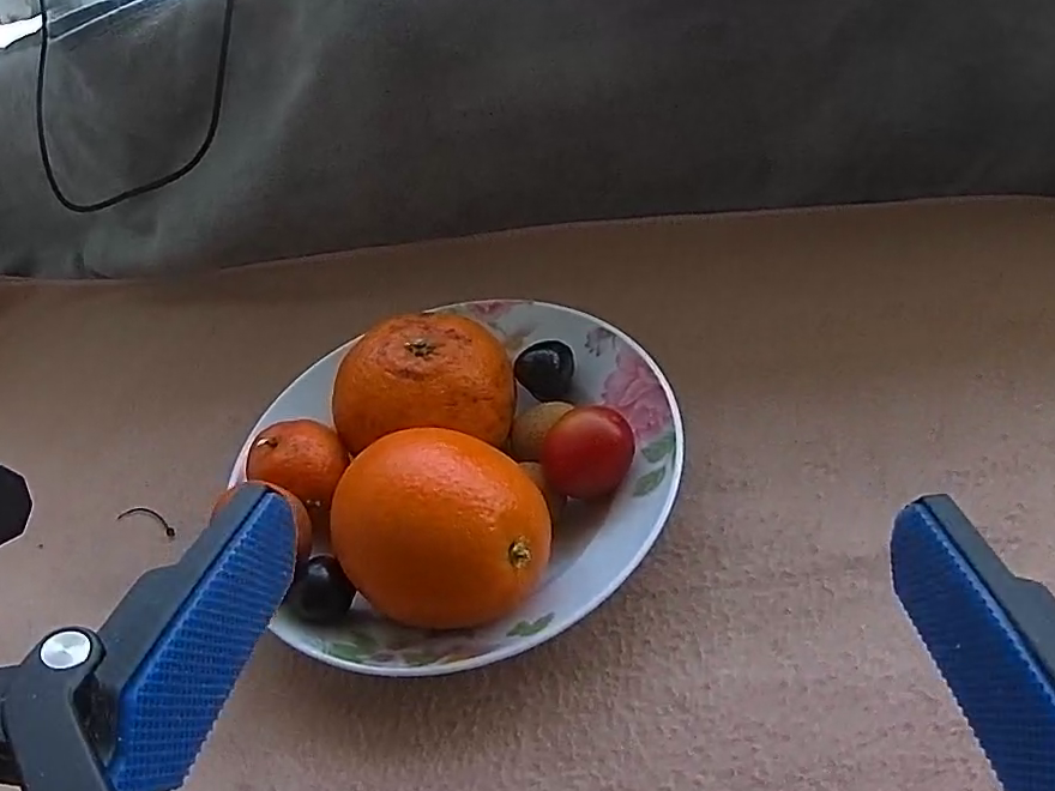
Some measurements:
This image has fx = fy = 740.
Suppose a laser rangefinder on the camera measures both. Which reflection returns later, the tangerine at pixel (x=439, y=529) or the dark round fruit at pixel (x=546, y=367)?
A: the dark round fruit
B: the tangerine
A
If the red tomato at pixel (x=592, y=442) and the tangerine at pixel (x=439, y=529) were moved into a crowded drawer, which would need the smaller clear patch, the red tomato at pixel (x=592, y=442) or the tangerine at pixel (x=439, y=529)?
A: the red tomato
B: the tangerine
A
